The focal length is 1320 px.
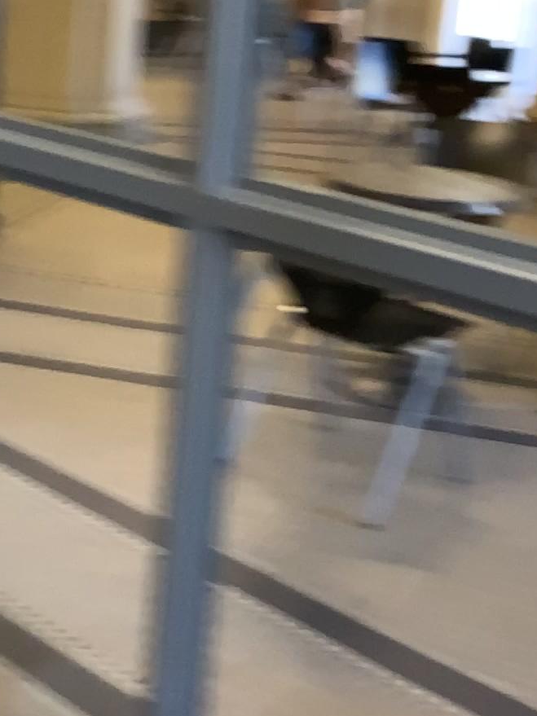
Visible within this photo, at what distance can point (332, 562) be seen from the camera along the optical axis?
3.22 m

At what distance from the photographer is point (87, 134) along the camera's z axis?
5.32 ft

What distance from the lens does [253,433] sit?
3952 mm

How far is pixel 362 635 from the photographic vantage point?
2895 millimetres

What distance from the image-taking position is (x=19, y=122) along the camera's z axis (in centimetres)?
164

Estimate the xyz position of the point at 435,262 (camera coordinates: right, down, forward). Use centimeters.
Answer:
(16, -9, 124)

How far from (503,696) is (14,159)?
1.62 m

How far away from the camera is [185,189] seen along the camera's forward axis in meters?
1.44

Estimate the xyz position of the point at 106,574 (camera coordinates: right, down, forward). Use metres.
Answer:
(-0.37, 0.49, 3.04)

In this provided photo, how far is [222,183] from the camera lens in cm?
140

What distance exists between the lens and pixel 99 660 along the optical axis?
2696mm

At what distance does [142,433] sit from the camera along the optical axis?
3.83 metres

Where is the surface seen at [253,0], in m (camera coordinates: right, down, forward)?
(-0.02, -0.37, 1.34)
